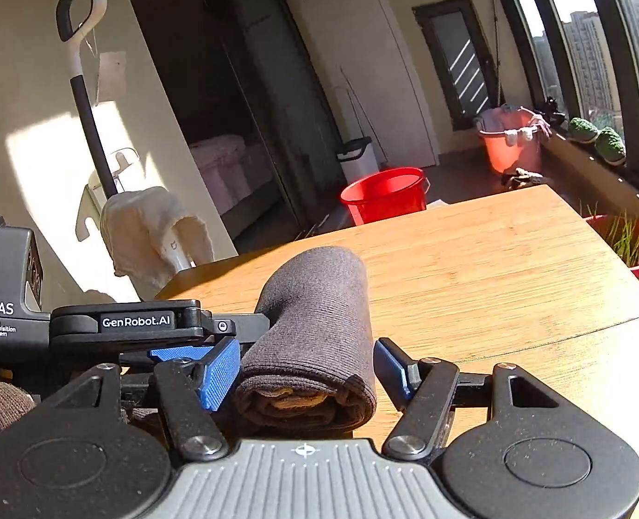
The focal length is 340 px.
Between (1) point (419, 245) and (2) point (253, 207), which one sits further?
(2) point (253, 207)

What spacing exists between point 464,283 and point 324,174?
2024 mm

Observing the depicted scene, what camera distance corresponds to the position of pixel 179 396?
0.238 feet

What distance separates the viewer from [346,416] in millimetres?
150

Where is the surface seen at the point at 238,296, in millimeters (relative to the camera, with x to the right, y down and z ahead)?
(-99, 45, 415)

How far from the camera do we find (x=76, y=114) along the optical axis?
66.1 centimetres

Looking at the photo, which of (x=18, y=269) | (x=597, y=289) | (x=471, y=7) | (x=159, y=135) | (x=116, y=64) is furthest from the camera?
(x=471, y=7)

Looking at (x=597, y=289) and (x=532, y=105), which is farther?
(x=532, y=105)

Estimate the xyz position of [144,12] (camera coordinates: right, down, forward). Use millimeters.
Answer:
(-835, -1207, 1200)

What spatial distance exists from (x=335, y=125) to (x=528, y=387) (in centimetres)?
260.6

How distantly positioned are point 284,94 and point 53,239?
1.684m

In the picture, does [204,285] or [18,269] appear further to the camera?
[204,285]

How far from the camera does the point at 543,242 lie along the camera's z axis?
0.282 m

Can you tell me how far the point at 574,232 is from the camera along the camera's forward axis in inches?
10.74

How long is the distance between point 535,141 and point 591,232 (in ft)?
5.746

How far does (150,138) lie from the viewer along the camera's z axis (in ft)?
2.876

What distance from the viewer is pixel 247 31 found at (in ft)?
5.256

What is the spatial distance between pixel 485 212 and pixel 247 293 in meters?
0.301

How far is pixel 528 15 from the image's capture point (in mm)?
1522

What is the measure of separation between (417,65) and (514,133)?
949 millimetres

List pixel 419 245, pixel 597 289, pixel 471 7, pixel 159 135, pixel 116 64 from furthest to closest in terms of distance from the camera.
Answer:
pixel 471 7 > pixel 159 135 > pixel 116 64 > pixel 419 245 > pixel 597 289

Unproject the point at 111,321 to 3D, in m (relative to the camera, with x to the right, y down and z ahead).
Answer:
(-0.109, 0.032, 0.156)

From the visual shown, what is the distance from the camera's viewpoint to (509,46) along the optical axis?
181.0 cm
